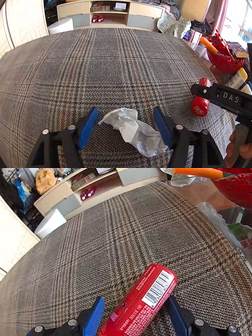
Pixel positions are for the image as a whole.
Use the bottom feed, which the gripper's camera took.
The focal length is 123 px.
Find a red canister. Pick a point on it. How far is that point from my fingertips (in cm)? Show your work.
Where the fingertips would meet: at (135, 301), depth ≈ 12.9 cm
Red canister: at (138, 308), depth ≈ 10.1 cm
Forward = object depth - fingertip depth = 10.1 - 12.9 = -2.8 cm
Right of the fingertips ≈ 0.2 cm
Down from the fingertips ≈ -0.2 cm
Straight-line distance = √(forward² + right² + down²) = √((-2.8)² + 0.2² + (-0.2)²) = 2.8 cm
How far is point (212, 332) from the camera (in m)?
0.059
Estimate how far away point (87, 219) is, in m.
0.265
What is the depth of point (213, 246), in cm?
13.5
